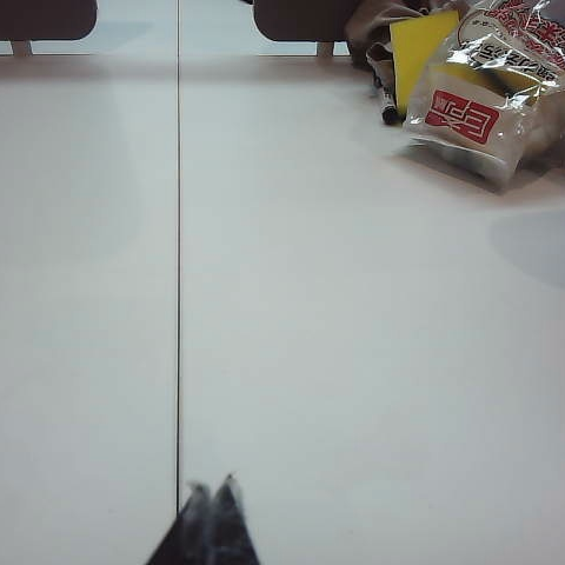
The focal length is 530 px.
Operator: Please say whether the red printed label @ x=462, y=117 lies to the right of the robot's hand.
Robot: Yes.
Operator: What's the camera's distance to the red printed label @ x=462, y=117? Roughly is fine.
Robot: 44 cm.
